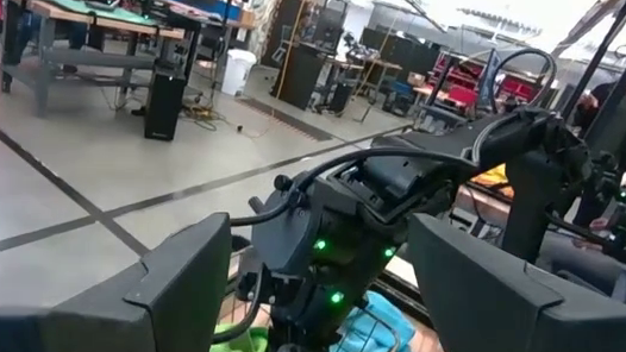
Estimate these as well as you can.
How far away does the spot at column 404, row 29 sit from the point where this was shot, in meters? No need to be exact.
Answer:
5.33 m
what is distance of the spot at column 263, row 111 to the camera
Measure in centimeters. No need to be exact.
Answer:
532 cm
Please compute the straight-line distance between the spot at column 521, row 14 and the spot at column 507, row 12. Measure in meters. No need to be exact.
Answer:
0.16 m
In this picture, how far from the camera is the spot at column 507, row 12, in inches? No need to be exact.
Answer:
189 in
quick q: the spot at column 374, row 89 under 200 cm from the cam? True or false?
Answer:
false
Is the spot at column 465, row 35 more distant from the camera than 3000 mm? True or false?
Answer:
true
